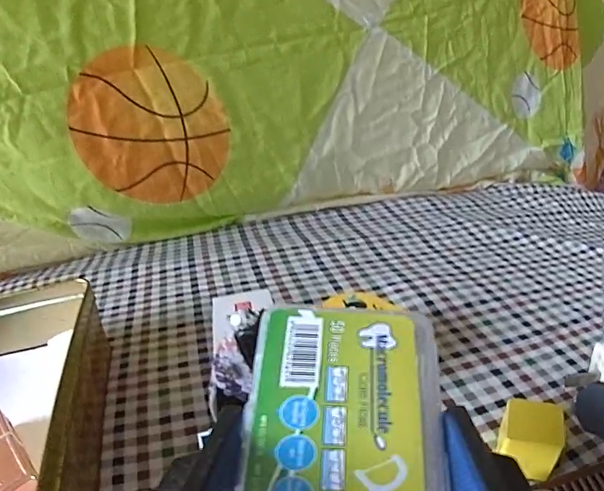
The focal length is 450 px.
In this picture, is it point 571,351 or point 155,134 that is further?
point 155,134

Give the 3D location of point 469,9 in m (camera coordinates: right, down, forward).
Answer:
(0.194, -0.298, 0.462)

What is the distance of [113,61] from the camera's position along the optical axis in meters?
0.351

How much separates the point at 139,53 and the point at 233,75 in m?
0.093

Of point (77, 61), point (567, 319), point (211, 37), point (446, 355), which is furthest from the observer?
point (211, 37)

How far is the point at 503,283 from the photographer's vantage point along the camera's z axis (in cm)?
33.3

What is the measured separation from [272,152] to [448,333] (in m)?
0.257

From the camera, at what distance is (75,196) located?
0.385 metres

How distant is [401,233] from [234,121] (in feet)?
0.648

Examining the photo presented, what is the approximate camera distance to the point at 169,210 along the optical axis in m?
0.429

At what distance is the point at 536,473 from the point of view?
156 millimetres

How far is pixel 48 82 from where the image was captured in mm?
333

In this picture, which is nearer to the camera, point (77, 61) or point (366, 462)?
point (366, 462)

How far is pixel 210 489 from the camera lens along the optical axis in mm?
80

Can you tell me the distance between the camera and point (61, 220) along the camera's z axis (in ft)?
1.297

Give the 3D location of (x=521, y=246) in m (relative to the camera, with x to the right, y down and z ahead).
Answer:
(0.216, -0.004, 0.401)

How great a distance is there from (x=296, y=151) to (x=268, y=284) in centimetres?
16.1

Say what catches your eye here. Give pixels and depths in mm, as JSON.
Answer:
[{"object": "yellow block", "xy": [533, 436], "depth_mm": 158}, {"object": "floss-pick box", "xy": [338, 440], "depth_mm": 97}]
